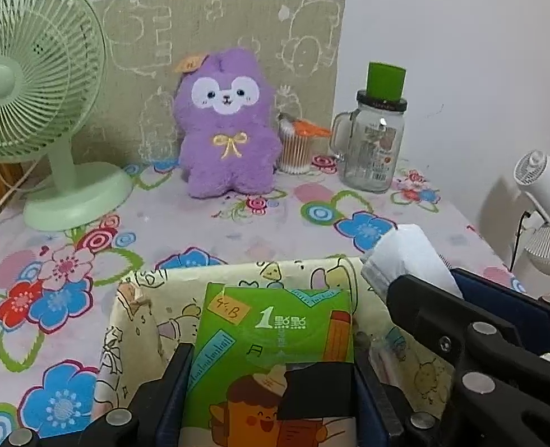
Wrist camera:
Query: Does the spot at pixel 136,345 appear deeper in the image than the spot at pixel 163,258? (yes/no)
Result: no
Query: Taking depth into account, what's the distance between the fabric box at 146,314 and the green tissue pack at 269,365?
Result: approx. 12.4 cm
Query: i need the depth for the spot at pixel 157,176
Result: approx. 51.2 cm
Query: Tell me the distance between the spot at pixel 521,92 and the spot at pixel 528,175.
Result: approx. 20.8 cm
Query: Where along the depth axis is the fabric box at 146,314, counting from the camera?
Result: approx. 19.4 cm
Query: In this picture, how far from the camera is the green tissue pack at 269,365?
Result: approx. 9.7 cm
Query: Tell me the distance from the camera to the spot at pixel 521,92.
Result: approx. 59.4 cm
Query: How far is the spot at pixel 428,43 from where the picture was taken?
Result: approx. 52.3 cm
